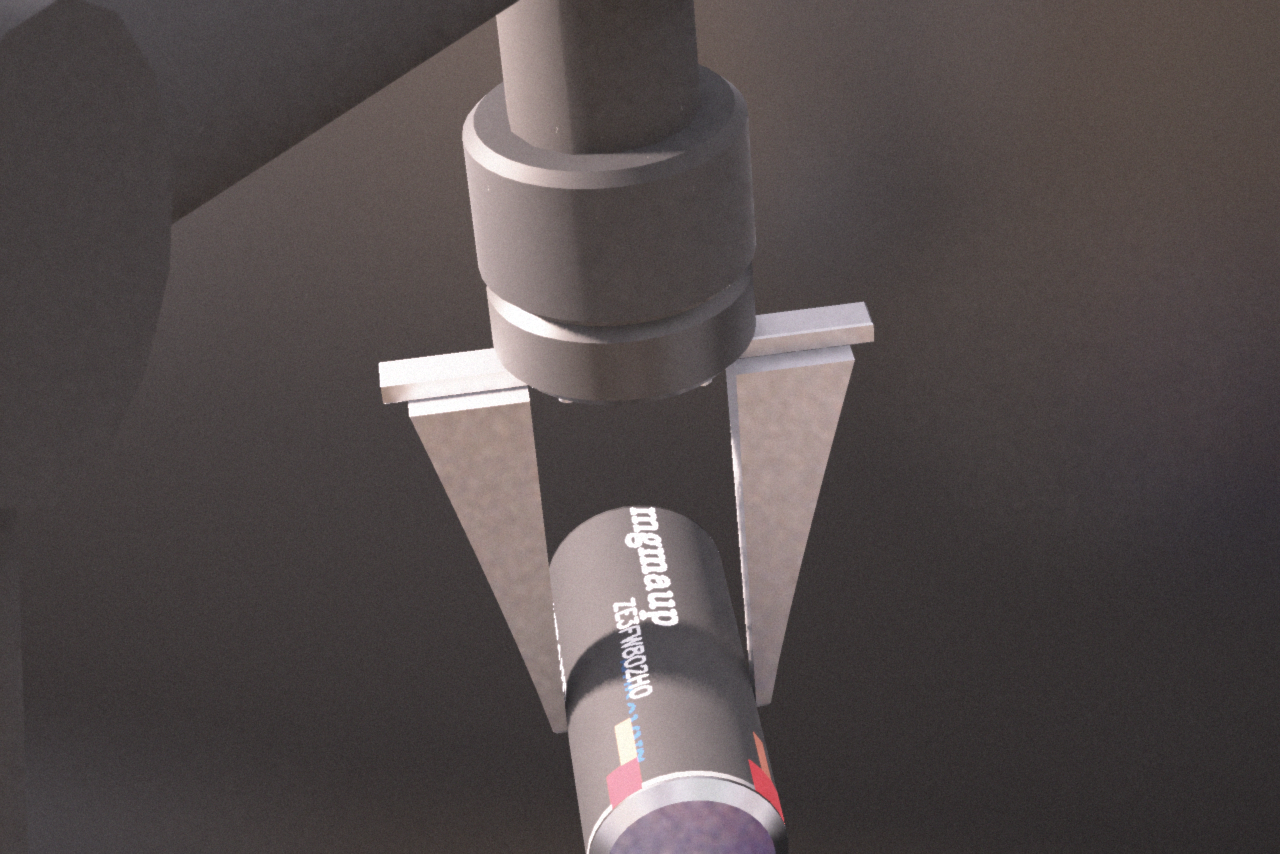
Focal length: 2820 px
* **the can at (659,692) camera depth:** 0.75m
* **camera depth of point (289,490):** 1.04m
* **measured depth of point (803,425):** 0.73m
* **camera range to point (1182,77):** 0.90m
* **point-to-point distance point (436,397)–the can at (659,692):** 0.10m
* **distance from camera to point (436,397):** 0.72m
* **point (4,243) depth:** 0.32m
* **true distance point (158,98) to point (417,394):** 0.36m
